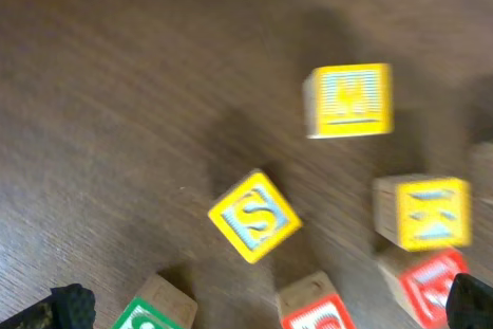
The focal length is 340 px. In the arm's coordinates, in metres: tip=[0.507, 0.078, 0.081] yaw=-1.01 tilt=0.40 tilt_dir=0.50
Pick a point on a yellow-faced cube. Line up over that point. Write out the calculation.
Yellow-faced cube: pixel (253, 216)
Going straight down, the gripper lands at: (255, 248)
Error right in the picture ~ 0.000 m
Error up in the picture ~ 0.014 m
Picture right, in the arm's axes = (cos(yaw), sin(yaw)) = (cos(-1.01), sin(-1.01)) = (0.532, -0.847)
Picture up, in the arm's axes = (-sin(yaw), cos(yaw)) = (0.847, 0.532)
Move = error right * picture right + error up * picture up = 0.000 * (0.532, -0.847) + 0.014 * (0.847, 0.532) = (0.012, 0.007) m
Target = tip + move = (0.507, 0.078) + (0.012, 0.007) = (0.519, 0.085) m
Length of the move = sqrt(0.012**2 + 0.007**2) = 0.014 m
Lined up to begin with (within 0.02 m)? 0.014 < 0.02, so yes
